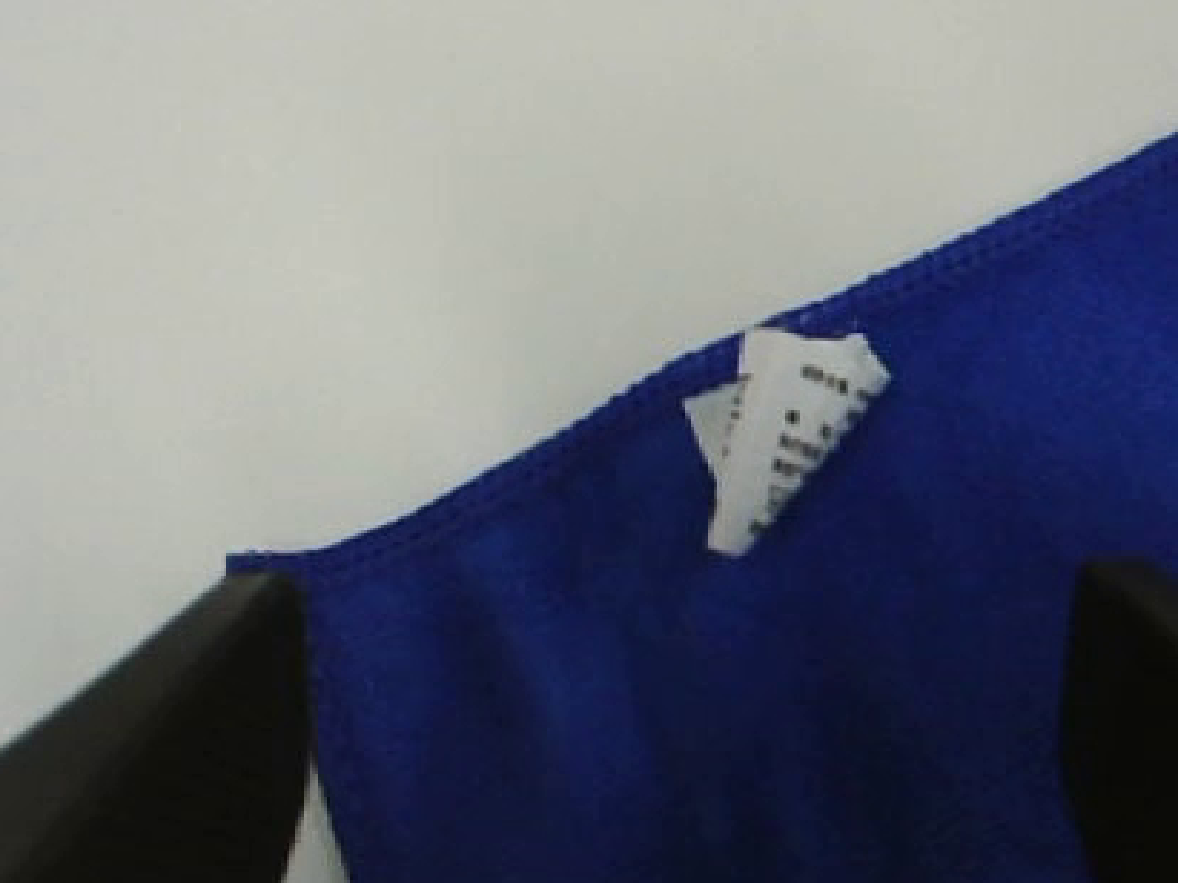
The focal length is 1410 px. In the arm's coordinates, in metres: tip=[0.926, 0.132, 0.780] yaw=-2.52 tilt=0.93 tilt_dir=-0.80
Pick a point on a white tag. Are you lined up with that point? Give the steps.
White tag: at (778, 425)
Where the gripper would land if lowered straight down: (747, 793)
Offset right in the picture ~ 0.006 m
Offset up in the picture ~ 0.041 m
Picture right, in the arm's axes = (cos(yaw), sin(yaw)) = (cos(-2.52), sin(-2.52)) = (-0.813, -0.582)
Picture up, in the arm's axes = (-sin(yaw), cos(yaw)) = (0.582, -0.813)
Move = offset right * picture right + offset up * picture up = 0.006 * (-0.813, -0.582) + 0.041 * (0.582, -0.813) = (0.019, -0.037) m
New position = tip + move = (0.926, 0.132) + (0.019, -0.037) = (0.945, 0.095) m
Distance to move = sqrt(0.019**2 + (-0.037)**2) = 0.042 m
Lined up (within 0.02 m)? 0.042 >= 0.02, so no
